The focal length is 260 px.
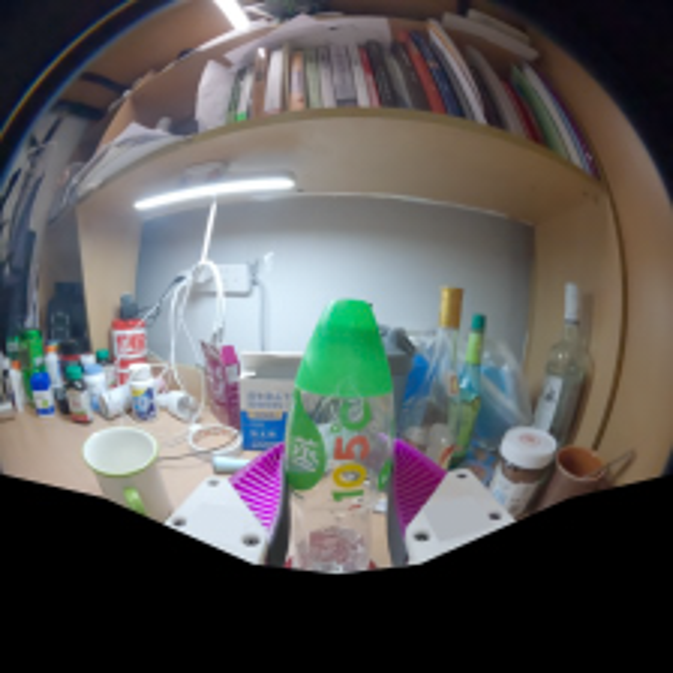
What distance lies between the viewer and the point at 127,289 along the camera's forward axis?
530 millimetres

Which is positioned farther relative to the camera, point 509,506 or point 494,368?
point 494,368

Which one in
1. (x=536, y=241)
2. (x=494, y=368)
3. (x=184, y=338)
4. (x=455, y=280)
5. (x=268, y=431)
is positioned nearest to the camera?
(x=494, y=368)

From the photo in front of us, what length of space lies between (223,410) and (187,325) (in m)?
0.348

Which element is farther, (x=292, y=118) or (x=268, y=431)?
(x=268, y=431)

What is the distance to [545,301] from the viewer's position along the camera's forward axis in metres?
0.393

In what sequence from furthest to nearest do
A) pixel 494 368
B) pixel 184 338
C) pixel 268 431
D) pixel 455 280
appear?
pixel 184 338 → pixel 455 280 → pixel 268 431 → pixel 494 368

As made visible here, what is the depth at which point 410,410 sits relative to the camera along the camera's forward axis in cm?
32.4

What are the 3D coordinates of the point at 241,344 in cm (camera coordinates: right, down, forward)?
(-24.4, 2.2, 64.8)

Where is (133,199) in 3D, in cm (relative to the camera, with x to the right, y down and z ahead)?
(-42.1, -28.1, 35.7)

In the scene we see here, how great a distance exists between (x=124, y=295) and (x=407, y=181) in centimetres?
63.9

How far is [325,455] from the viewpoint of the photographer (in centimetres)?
9.5

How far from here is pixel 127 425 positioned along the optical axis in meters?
0.356

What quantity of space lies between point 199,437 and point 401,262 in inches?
21.84

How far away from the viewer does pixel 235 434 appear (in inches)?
16.12

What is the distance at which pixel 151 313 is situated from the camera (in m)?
0.498

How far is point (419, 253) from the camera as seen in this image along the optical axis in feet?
1.887

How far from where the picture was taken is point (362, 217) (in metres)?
0.579

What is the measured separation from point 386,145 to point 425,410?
1.104 ft

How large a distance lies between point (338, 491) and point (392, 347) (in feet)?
0.727

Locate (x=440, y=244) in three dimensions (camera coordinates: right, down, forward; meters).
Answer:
(0.246, -0.215, 0.566)

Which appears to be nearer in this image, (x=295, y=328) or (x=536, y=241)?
(x=536, y=241)

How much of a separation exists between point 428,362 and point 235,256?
0.537 metres
